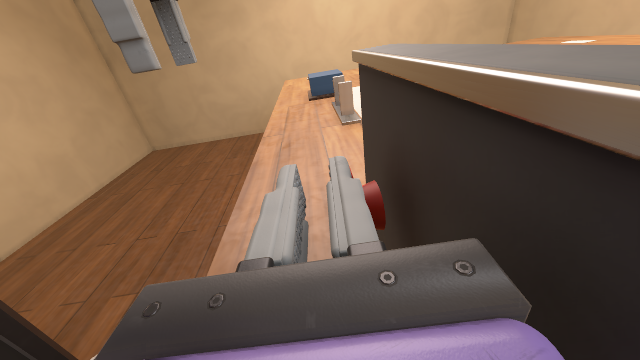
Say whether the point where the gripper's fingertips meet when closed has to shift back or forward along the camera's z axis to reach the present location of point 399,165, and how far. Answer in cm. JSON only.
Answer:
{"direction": "forward", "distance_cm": 4.4}

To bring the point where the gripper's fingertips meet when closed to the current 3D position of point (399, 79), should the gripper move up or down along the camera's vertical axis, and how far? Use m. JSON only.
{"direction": "up", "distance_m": 0.069}

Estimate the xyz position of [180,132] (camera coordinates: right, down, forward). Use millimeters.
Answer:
(-1866, -635, 3247)

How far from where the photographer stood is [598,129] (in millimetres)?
50

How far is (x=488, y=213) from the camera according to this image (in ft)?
0.319

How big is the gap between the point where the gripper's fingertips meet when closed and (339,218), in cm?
6.0

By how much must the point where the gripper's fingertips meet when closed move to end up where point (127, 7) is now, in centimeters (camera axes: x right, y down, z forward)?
(-17.6, -15.9, 7.1)

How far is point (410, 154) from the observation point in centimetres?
17.0

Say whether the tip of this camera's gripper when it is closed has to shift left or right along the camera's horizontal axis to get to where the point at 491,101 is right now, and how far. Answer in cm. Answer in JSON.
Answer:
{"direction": "right", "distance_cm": 5.7}

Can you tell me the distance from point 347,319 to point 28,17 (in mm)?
3493

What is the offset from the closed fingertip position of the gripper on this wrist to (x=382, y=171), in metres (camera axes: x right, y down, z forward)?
(0.068, -0.009, 0.101)

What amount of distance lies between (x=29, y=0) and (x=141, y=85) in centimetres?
99.7

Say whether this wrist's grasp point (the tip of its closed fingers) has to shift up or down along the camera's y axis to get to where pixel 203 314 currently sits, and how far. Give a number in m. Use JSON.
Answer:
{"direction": "down", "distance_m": 0.033}

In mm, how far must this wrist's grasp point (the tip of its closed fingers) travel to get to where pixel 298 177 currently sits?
16

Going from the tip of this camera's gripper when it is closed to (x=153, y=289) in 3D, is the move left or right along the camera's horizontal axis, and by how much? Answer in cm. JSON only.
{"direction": "left", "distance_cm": 4.5}

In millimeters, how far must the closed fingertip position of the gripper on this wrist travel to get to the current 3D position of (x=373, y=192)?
57

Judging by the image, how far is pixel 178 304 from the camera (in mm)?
63

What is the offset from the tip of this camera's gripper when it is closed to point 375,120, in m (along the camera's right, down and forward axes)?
(0.059, -0.061, 0.096)

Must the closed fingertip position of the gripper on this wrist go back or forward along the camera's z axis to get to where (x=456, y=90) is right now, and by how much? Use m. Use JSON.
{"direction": "back", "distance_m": 0.058}

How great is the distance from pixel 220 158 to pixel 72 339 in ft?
6.214
